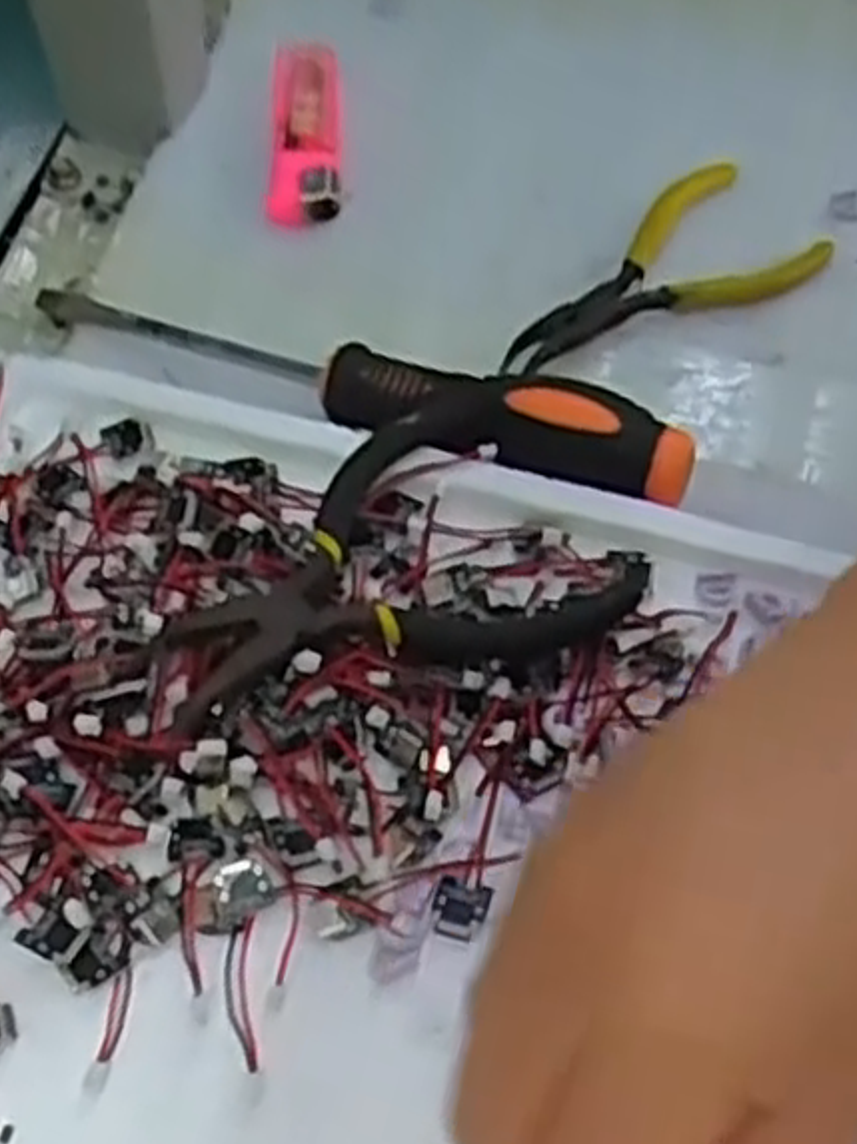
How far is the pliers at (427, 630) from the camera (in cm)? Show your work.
Opposite edges: (200, 680), (648, 583)
Actual size across the view ≈ 11.4 cm
Apparent size = √((648 − 200)² + (680 − 583)²) = 458 px
Focal length ≈ 1320 px
Distance from the camera = focal length × actual size / apparent size = 1320 × 11.4 / 458 = 32.9 cm
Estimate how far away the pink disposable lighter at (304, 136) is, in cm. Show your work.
Opposite edges: (308, 43), (303, 227)
Actual size across the view ≈ 6.0 cm
Apparent size = √((308 − 303)² + (227 − 43)²) = 184 px
Distance from the camera = focal length × actual size / apparent size = 1320 × 6.0 / 184 = 43.0 cm
